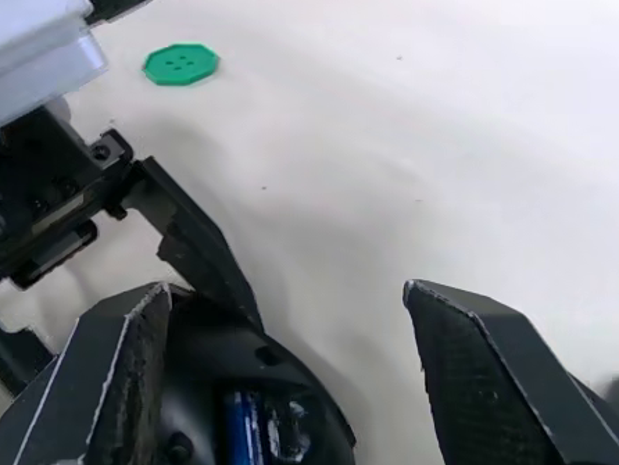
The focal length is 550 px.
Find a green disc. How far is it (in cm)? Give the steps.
Pixel: (176, 64)
Edges: (145, 65), (217, 65)
Size in pixels = 217 − 145 = 72 px
Actual size ≈ 4.7 cm
Distance = focal length × actual size ÷ size in pixels = 550 × 4.7 ÷ 72 = 35.9 cm
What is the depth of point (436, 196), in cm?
25.9
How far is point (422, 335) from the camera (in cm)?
9.5
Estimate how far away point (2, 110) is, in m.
0.115
